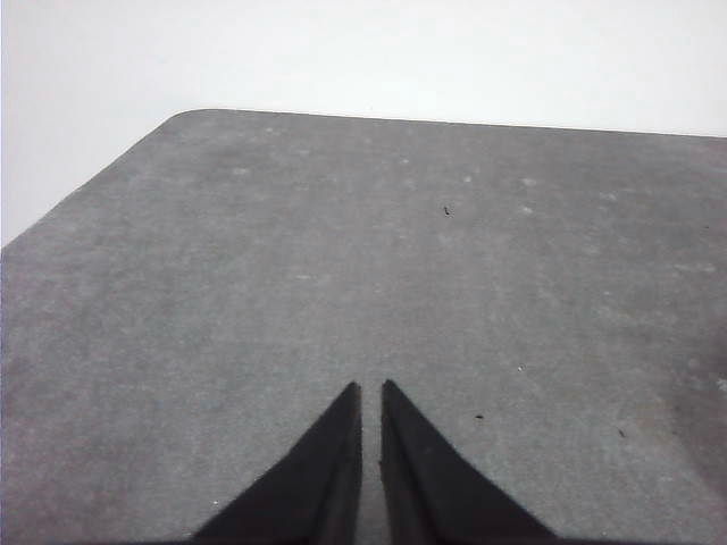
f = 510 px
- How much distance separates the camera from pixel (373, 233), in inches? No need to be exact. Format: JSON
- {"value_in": 17}
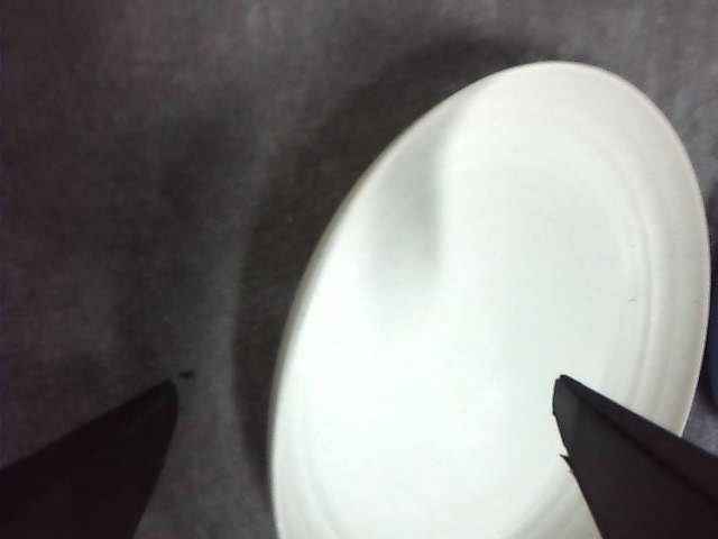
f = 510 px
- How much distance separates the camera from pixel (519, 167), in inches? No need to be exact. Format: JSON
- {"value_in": 7}
